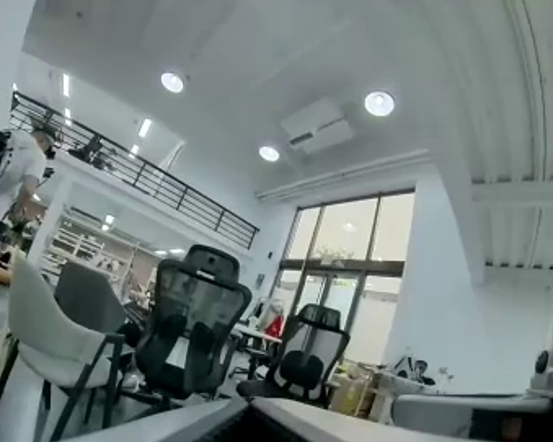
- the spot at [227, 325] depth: 1.210 meters
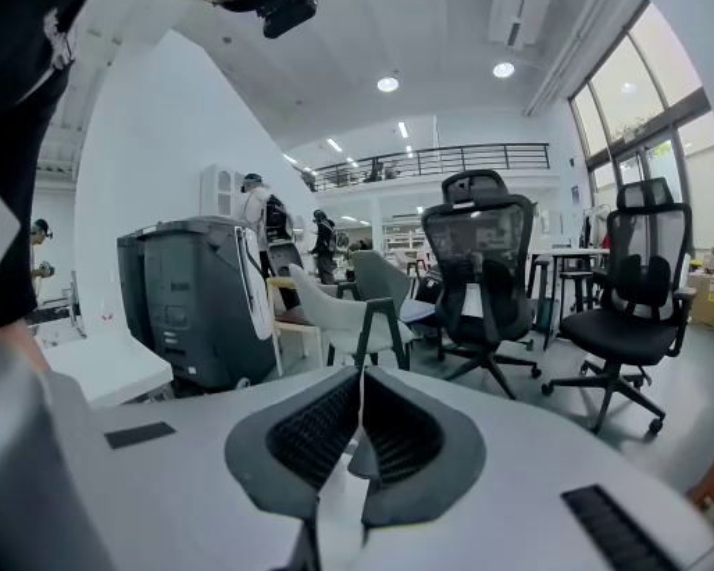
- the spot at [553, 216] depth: 3.859 meters
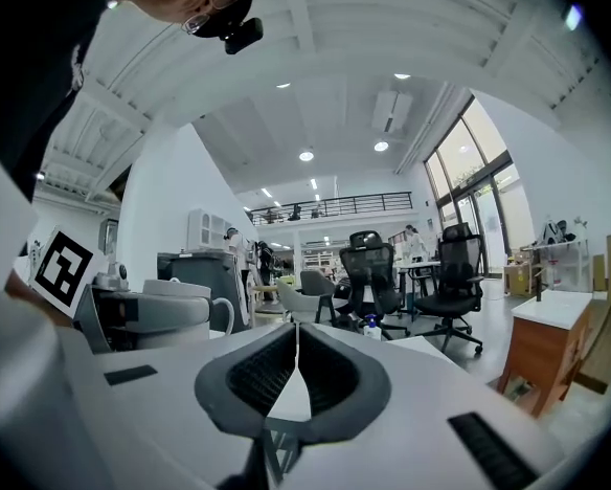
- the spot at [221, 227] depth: 3.003 meters
